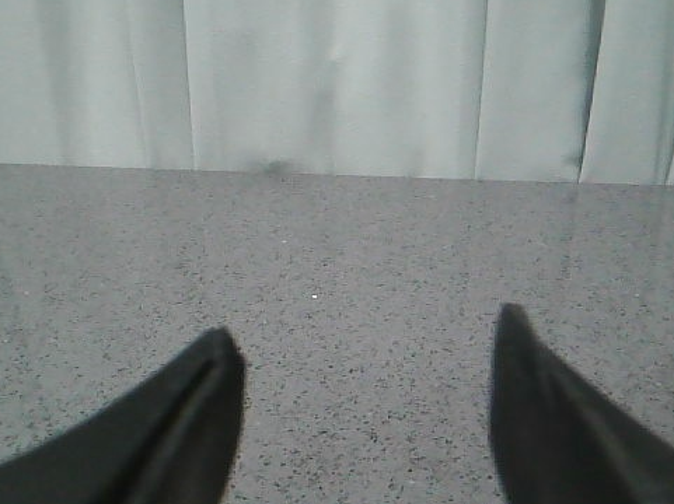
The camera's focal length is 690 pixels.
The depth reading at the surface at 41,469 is 7.7 centimetres.
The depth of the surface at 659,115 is 70.7 centimetres.
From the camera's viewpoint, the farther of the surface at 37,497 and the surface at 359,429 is the surface at 359,429.
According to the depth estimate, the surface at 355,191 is 73.3 centimetres from the camera.
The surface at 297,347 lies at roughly 46.6 centimetres from the camera.
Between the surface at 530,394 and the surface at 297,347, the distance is 37.1 centimetres.
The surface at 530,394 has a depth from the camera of 10.2 centimetres.
